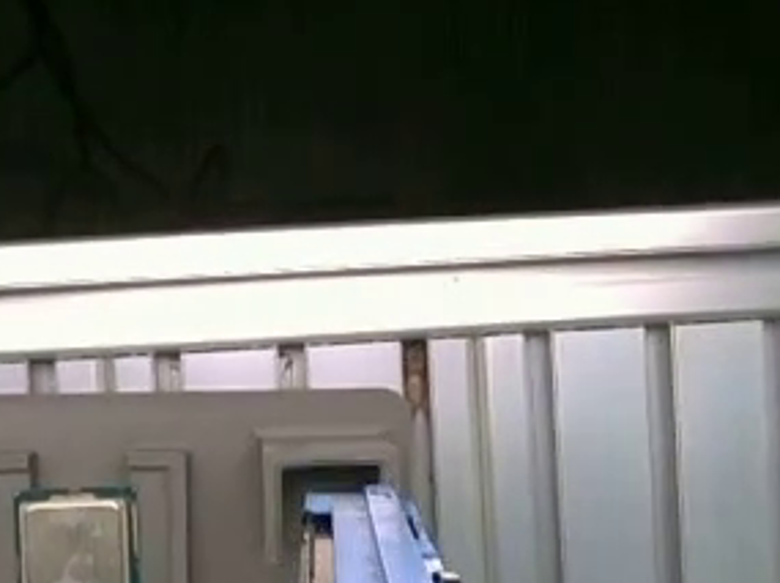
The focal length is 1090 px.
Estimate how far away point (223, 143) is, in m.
1.183
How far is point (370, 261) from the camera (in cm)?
35.1
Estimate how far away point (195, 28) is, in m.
1.182
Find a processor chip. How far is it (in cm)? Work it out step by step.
Pixel: (78, 537)
Opposite edges: (20, 551), (132, 551)
Size in the image = 132 − 20 = 112 px
Actual size ≈ 3.4 cm
Distance from the camera = focal length × actual size / size in the image = 1090 × 3.4 / 112 = 33.1 cm
